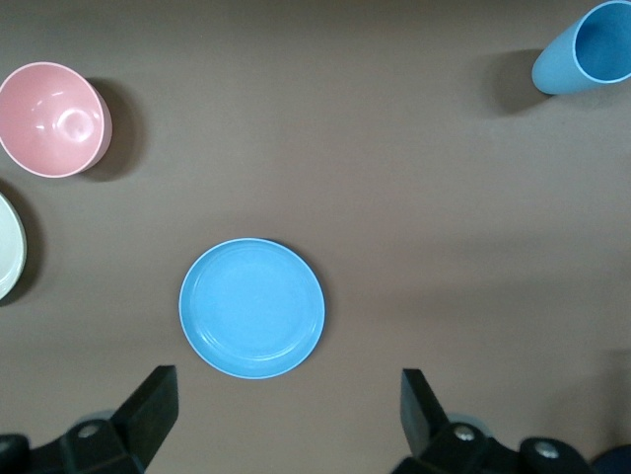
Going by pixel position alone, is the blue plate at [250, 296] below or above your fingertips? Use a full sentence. In the photo, the blue plate at [250, 296] is above the fingertips.
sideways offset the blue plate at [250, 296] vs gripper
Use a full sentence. The lateral offset of the blue plate at [250, 296] from the gripper fingertips is 8.0 cm to the left.
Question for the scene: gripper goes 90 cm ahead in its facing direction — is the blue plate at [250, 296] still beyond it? No
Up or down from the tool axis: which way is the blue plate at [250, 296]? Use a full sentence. In the end effector's frame, the vertical direction toward the blue plate at [250, 296] is down.
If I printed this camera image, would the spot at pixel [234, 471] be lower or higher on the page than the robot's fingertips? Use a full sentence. In the camera image, the spot at pixel [234, 471] appears lower than the robot's fingertips.
